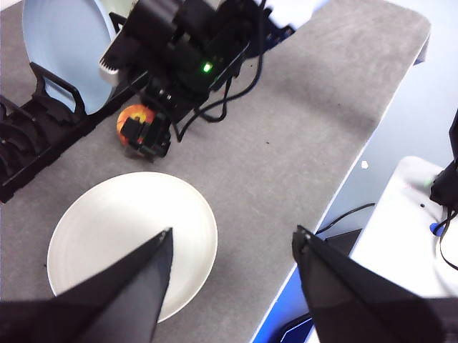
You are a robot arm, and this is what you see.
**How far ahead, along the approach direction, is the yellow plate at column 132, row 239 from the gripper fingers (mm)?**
~252 mm

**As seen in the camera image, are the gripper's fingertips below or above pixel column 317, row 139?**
below

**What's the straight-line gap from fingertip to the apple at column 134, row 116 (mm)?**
~365 mm

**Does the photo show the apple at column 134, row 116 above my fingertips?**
yes

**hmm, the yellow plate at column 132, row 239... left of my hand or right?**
left

